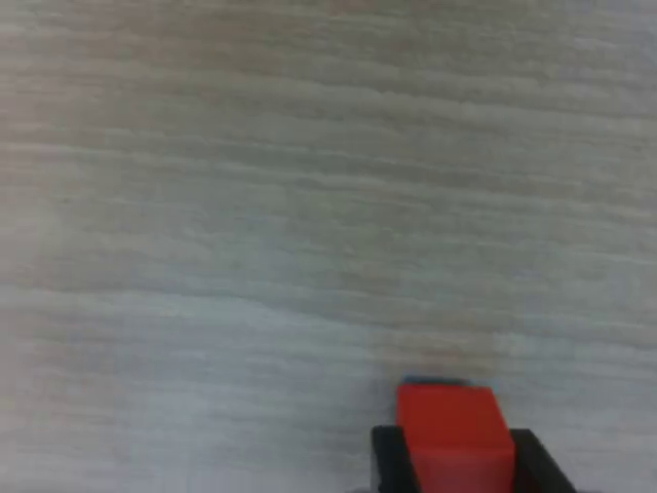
Out of the red cube at pixel <453, 437> and point <325, 442>, the one further from the camera is point <325, 442>.
From where the picture was taken, point <49, 438> is about 0.194 metres away.
Between point <44, 384> and point <263, 228>, the one lying at greater depth is point <44, 384>.
